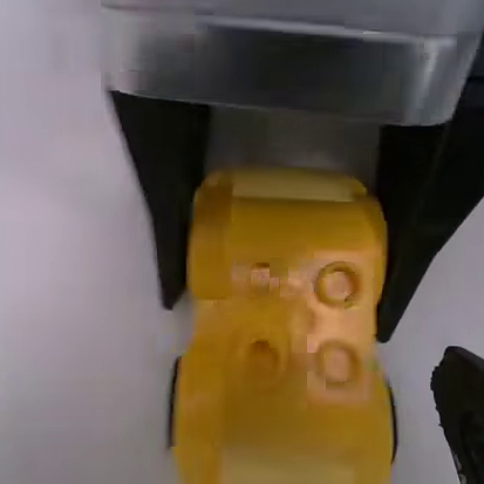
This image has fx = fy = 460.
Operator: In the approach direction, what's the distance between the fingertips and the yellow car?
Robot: 0.9 inches
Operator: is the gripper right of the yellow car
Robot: no
